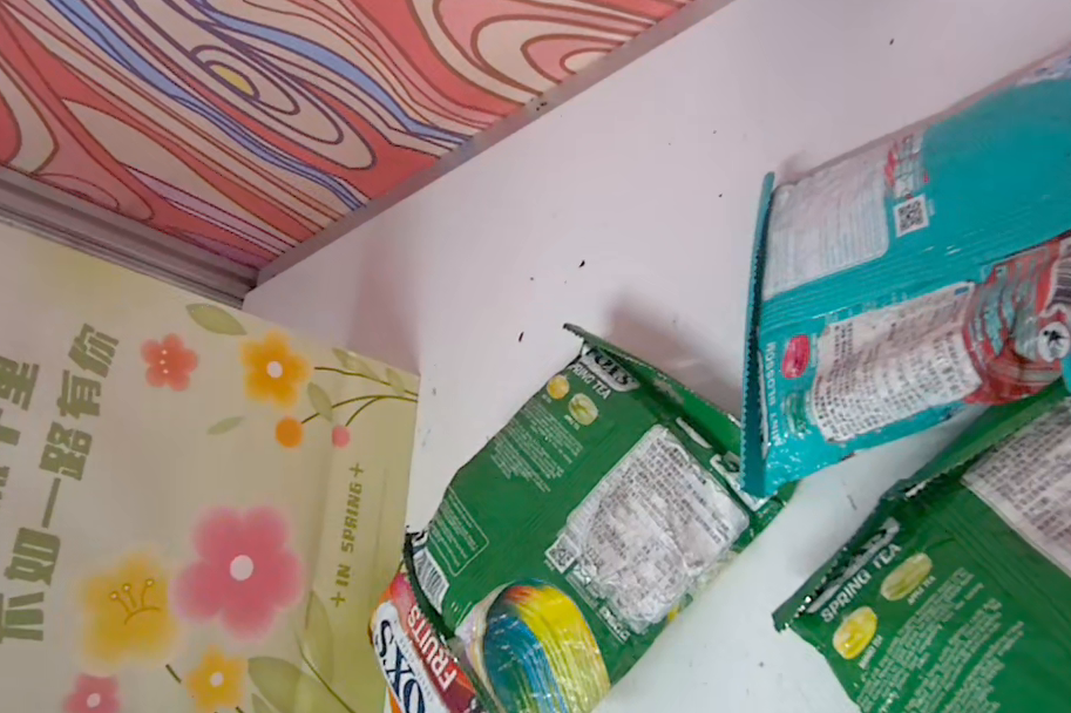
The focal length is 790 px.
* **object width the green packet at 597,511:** 145 millimeters.
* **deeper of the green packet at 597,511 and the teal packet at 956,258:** The green packet.
